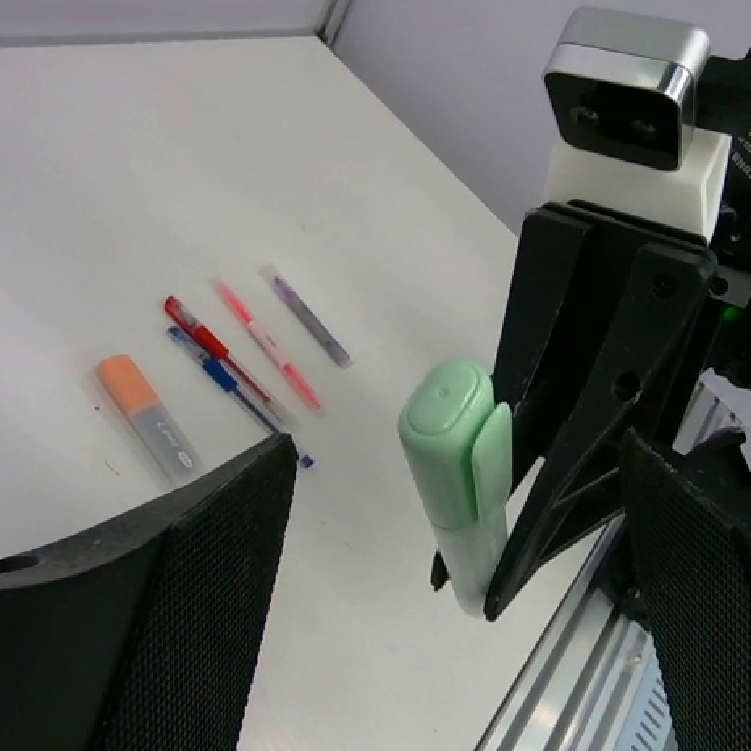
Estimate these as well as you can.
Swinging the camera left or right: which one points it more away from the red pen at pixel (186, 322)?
right
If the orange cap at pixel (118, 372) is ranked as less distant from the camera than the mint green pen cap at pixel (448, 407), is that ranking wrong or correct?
wrong
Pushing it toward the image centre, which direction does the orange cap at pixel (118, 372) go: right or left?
right
